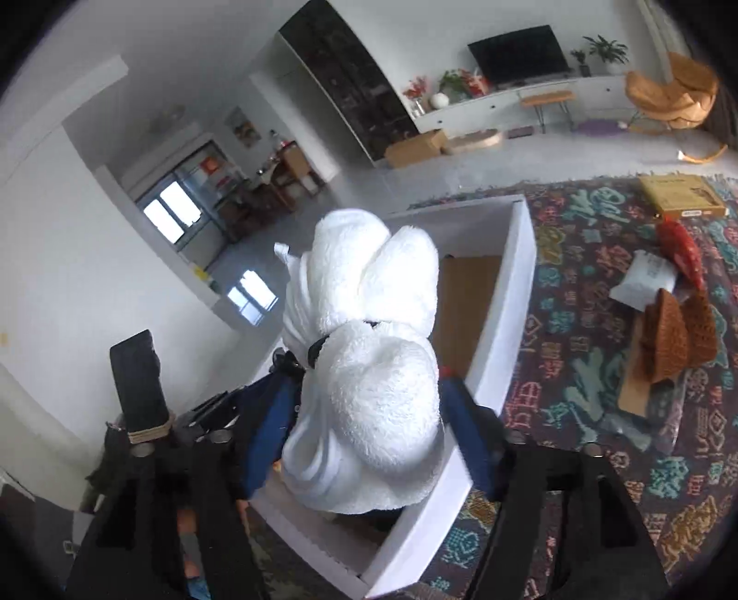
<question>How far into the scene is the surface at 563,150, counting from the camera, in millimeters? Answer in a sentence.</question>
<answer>Seen from the camera, the surface at 563,150 lies at a depth of 1443 mm.</answer>
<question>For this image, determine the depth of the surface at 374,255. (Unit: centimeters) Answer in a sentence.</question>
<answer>The surface at 374,255 sits 13.2 cm from the camera.</answer>
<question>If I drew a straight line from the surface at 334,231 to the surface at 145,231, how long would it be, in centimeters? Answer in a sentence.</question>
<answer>The estimated distance from the surface at 145,231 to the surface at 334,231 is 287.8 cm.</answer>
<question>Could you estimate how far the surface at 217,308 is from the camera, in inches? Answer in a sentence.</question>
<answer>The surface at 217,308 sits 115.0 in from the camera.</answer>
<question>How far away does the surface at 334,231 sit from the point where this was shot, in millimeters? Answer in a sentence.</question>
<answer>From the lens, the surface at 334,231 is about 133 mm away.</answer>
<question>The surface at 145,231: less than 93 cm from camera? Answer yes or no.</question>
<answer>No</answer>
